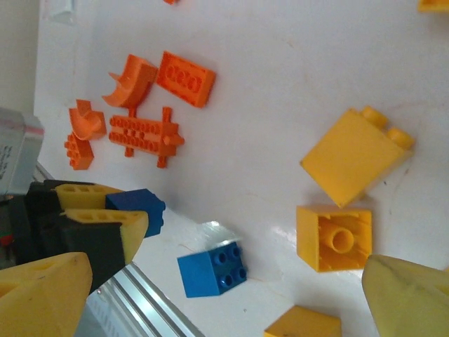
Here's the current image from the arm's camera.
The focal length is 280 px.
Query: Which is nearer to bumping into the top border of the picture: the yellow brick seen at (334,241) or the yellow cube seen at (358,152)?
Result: the yellow cube
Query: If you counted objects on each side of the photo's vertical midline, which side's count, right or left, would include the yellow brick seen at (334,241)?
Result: right
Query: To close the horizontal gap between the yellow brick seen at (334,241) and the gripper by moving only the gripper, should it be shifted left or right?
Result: right
